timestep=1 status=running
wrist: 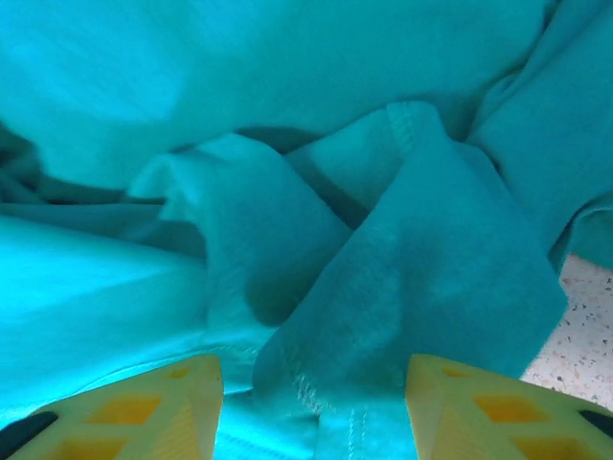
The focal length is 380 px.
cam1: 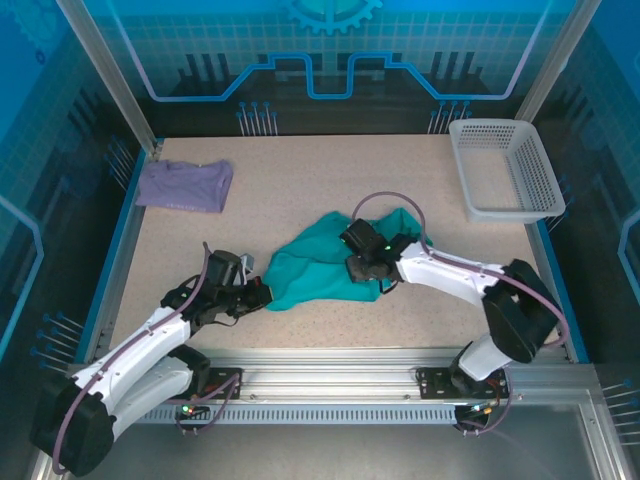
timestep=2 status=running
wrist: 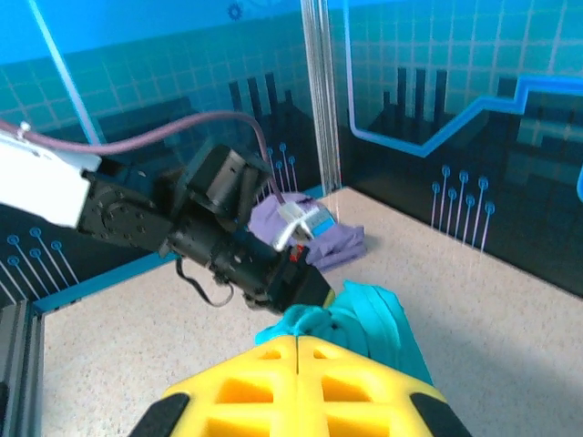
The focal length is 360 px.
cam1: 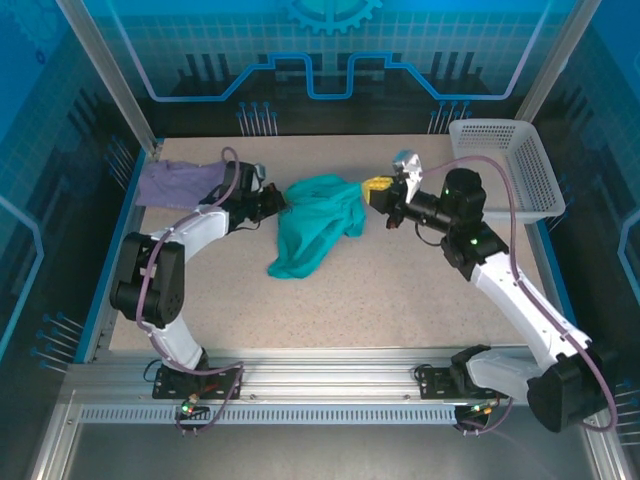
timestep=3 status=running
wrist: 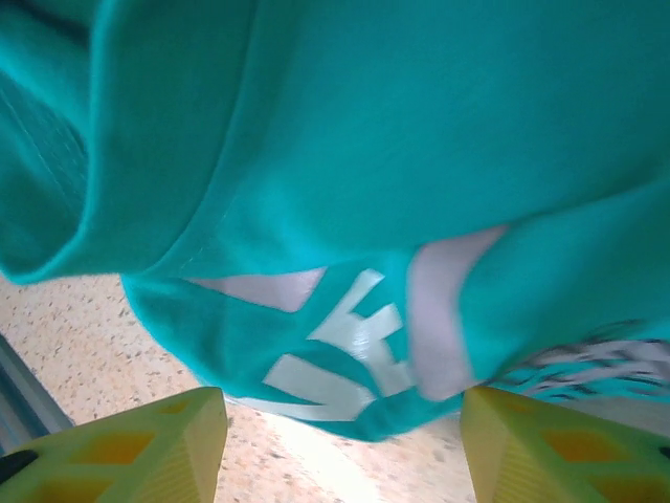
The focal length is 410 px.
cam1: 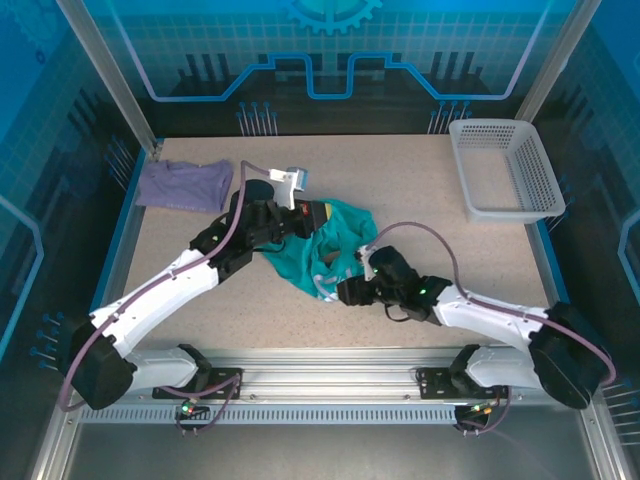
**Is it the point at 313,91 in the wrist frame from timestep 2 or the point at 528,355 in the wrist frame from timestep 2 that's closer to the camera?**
The point at 528,355 in the wrist frame from timestep 2.

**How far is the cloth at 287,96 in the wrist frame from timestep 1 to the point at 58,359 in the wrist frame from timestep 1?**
4.2 inches.

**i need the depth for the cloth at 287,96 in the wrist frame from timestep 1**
4.9 inches.

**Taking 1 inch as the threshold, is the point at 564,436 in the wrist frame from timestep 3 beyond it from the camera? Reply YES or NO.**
YES.

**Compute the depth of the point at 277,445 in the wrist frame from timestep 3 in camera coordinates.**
7.0 inches.

